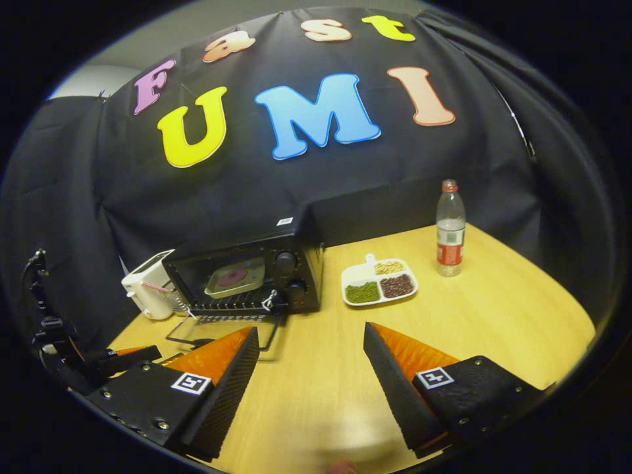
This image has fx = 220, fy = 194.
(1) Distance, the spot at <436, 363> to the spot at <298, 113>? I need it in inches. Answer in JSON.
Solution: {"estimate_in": 28.0}
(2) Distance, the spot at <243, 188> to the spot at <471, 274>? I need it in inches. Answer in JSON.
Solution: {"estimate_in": 27.9}
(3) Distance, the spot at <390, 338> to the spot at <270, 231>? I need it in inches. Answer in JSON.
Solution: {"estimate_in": 12.6}
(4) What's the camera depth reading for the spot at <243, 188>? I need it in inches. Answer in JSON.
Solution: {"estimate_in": 25.9}
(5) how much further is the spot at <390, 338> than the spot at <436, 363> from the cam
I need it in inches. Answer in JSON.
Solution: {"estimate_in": 1.5}
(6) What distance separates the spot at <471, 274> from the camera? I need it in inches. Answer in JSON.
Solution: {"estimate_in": 14.2}
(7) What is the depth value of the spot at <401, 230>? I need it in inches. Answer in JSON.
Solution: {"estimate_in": 26.6}
